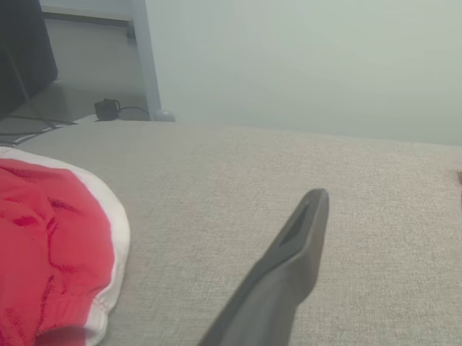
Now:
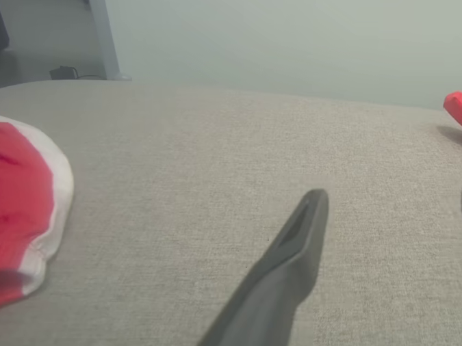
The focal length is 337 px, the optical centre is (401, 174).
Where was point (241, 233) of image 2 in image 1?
hidden
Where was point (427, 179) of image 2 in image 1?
out of view
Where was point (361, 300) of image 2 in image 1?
out of view
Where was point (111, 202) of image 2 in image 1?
[165, 251]
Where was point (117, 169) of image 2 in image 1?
[169, 216]
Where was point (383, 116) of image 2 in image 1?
[415, 157]
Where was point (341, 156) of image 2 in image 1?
[378, 202]
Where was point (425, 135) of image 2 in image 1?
[457, 178]
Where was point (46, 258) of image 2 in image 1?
[107, 311]
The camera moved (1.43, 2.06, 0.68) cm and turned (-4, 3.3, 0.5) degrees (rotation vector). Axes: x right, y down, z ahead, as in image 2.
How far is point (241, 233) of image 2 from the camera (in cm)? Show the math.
Same point in image 1: hidden, so can't triangulate
Estimated depth ≈ 20.9 cm
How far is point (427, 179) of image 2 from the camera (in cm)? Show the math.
Same point in image 1: out of view, so can't triangulate
Estimated depth ≈ 29.6 cm
